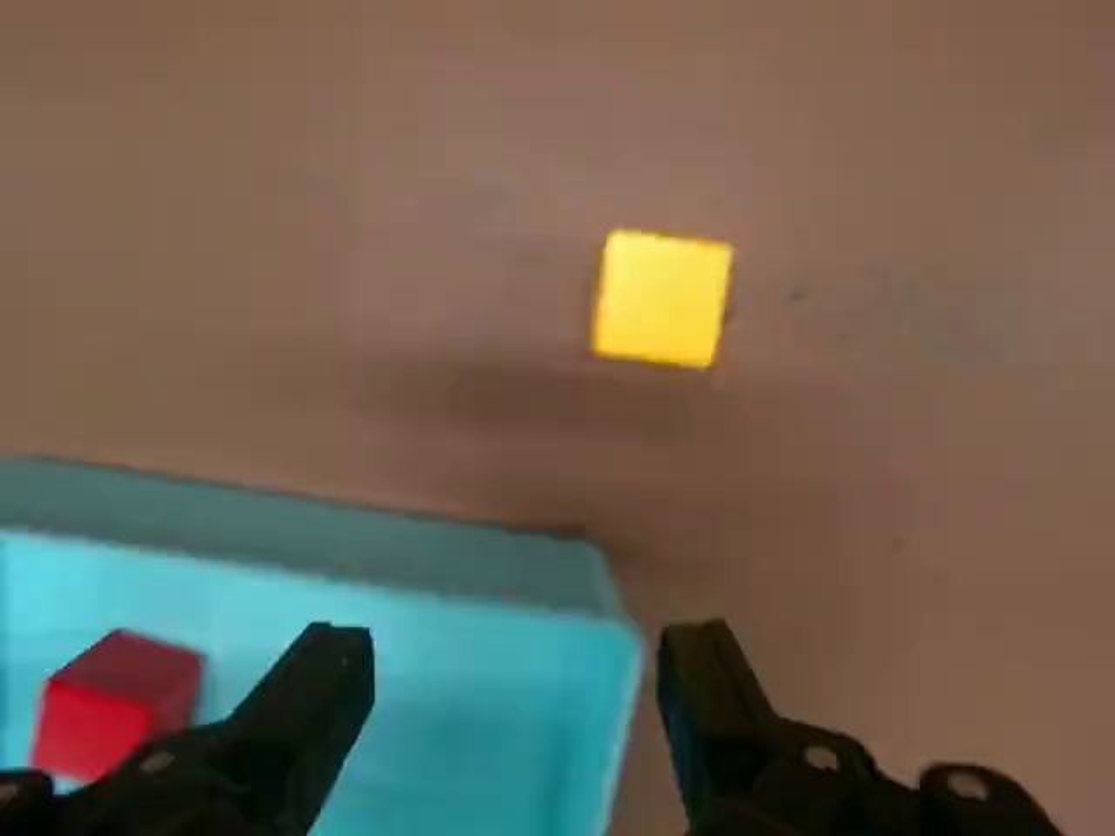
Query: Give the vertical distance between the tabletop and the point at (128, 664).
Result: Its height is 0.023 metres.
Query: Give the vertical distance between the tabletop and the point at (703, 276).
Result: Its height is 0.049 metres.
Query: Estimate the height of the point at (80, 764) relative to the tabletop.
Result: It's 0.049 metres up.
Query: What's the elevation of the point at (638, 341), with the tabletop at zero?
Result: It's 0.049 metres up.
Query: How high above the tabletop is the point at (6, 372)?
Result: It's 0.000 metres up.
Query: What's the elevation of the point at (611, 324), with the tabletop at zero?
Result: It's 0.048 metres up.
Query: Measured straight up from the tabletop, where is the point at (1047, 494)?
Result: It's 0.000 metres up.
